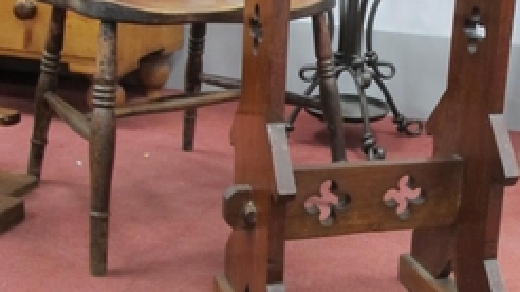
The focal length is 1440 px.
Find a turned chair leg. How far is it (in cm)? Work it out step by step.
Location: (102, 144)
Endpoints: (98, 274), (106, 22)
Apparent size = sqrt((106 - 98)^2 + (274 - 22)^2) = 252 px
Actual size ≈ 38.8 cm
Depth = focal length * actual size / apparent size = 1440 * 38.8 / 252 = 221.7 cm
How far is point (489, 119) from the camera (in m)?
2.049
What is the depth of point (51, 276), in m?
2.224
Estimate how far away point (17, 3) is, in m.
2.877
